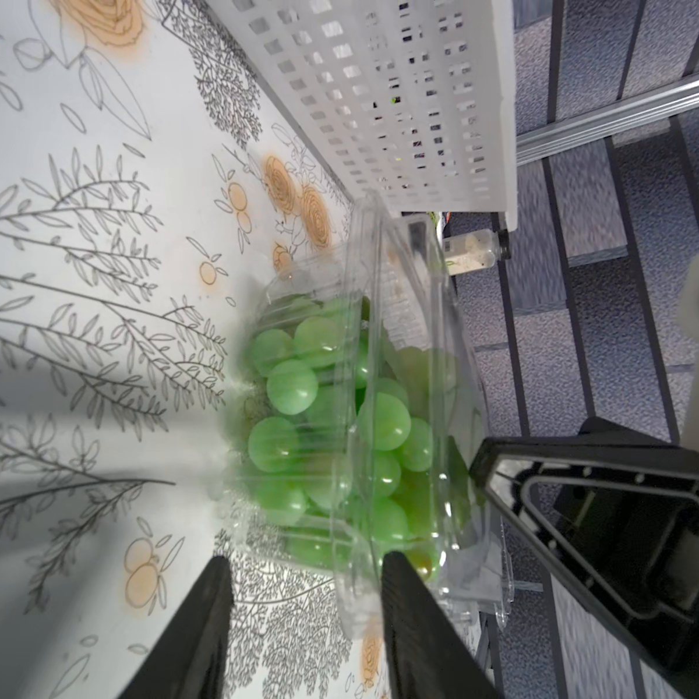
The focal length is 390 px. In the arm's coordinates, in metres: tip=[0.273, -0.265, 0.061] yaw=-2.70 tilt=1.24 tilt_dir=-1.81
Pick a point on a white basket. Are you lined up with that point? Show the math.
White basket: at (390, 76)
Going straight down, the gripper lands at: (172, 558)
Error right in the picture ≈ 0.028 m
Error up in the picture ≈ 0.171 m
Picture right, in the arm's axes = (cos(yaw), sin(yaw)) = (cos(-2.70), sin(-2.70)) = (-0.904, -0.427)
Picture up, in the arm's axes = (-sin(yaw), cos(yaw)) = (0.427, -0.904)
Move = error right × picture right + error up × picture up = 0.028 × (-0.904, -0.427) + 0.171 × (0.427, -0.904) = (0.048, -0.167) m
Goal = tip + move = (0.273, -0.265) + (0.048, -0.167) = (0.321, -0.432) m
Distance to move = √(0.048² + (-0.167)²) = 0.174 m
Lined up (within 0.02 m)? 0.174 ≥ 0.02, so no
